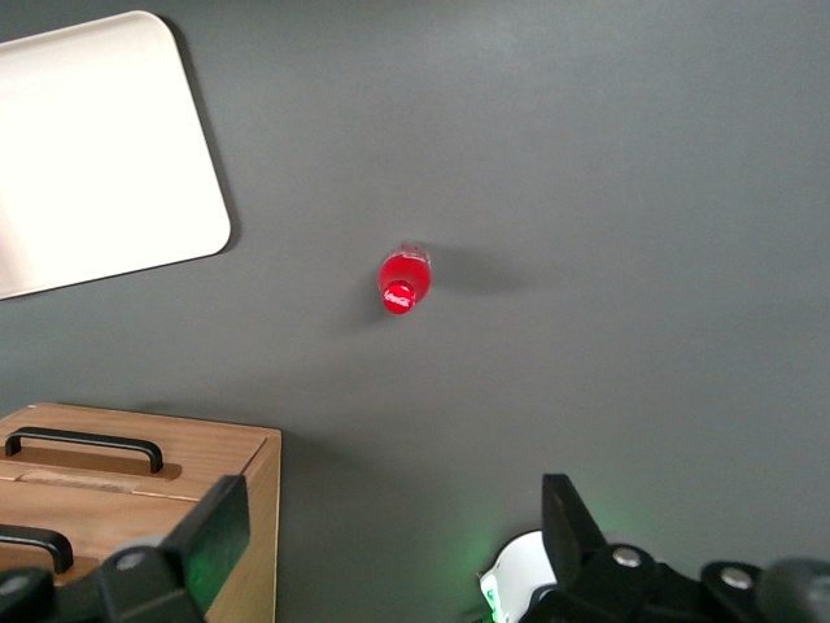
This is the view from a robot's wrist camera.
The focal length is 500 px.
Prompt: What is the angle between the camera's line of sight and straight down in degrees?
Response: Approx. 15 deg.

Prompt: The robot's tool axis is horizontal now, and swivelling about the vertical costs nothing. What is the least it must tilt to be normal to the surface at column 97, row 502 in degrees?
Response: Approx. 7 deg.

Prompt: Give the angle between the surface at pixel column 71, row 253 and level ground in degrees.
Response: Approx. 0 deg.

